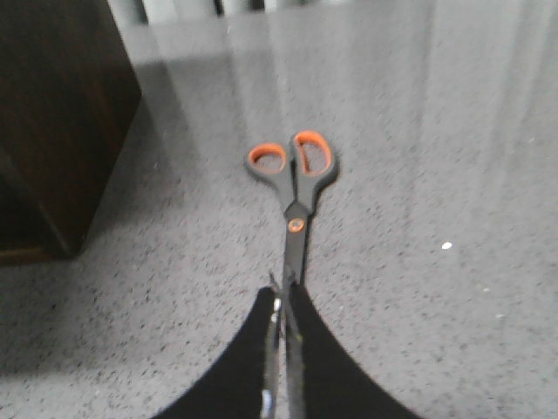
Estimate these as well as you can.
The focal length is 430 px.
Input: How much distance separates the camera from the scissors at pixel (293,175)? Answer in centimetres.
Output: Estimated at 35.2 cm.
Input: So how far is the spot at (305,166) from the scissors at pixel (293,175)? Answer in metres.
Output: Roughly 0.016 m in a straight line.
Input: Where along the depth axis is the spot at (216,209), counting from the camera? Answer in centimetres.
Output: Roughly 33.8 cm.
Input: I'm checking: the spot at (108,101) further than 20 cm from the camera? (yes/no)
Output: yes
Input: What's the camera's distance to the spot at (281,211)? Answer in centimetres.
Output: 33.0 cm.
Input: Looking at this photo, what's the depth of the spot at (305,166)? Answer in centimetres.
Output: Approximately 36.0 cm.
